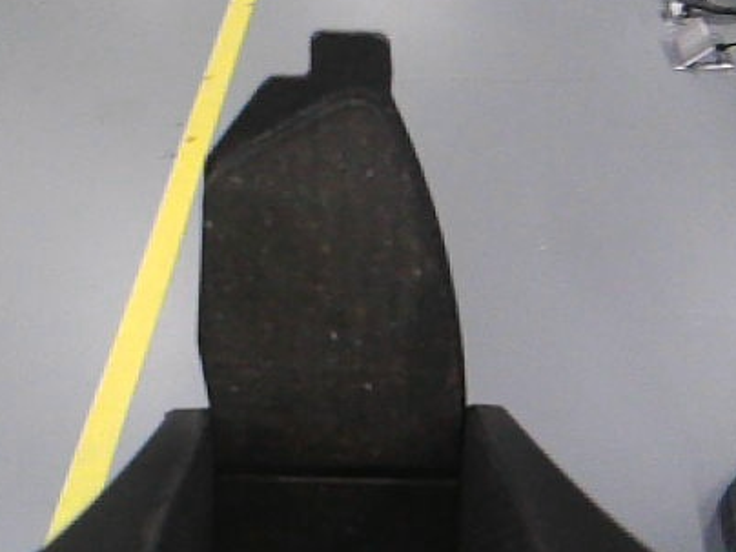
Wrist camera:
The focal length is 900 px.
- The spot at pixel (x=90, y=436) — depth?
- 4 ft.
- Give me the range from the camera to the spot at pixel (x=423, y=15).
- 7 ft.
- Now determine: the spot at pixel (x=281, y=438) or the spot at pixel (x=627, y=410), which is farther from the camera?
- The spot at pixel (x=627, y=410).
- I want to know how far the spot at pixel (x=540, y=303) is from the camera.
- 5 ft.
- Which object has the greater depth, the spot at pixel (x=277, y=483) or the spot at pixel (x=552, y=372)?
- The spot at pixel (x=552, y=372).
- How long would a straight line from the spot at pixel (x=90, y=436) to the spot at pixel (x=281, y=438) be?
- 4 ft.
- How far apart are the spot at pixel (x=423, y=15) and the spot at pixel (x=552, y=372) in real space, point to point?
- 3 ft.
